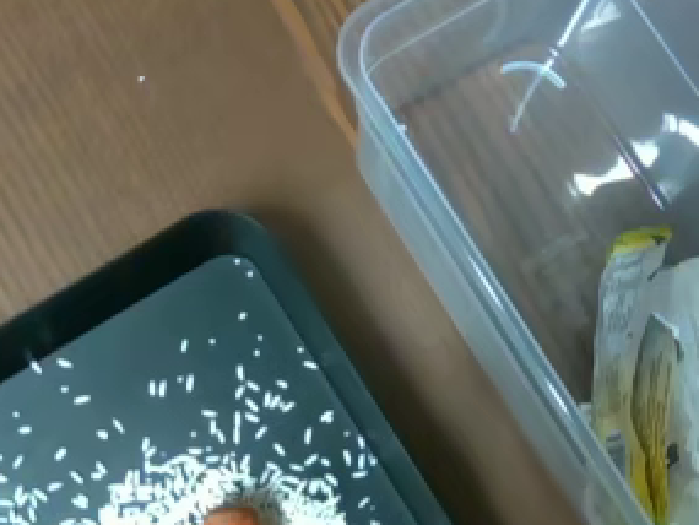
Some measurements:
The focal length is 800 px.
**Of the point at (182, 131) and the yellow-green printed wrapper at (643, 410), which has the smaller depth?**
The yellow-green printed wrapper at (643, 410)

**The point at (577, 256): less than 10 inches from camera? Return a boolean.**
False

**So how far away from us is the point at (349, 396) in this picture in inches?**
13.3 inches

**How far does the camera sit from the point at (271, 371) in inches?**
13.5 inches

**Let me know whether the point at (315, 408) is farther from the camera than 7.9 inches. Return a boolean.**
True

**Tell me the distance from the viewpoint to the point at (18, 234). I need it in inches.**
13.8 inches

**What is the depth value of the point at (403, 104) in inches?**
14.7 inches

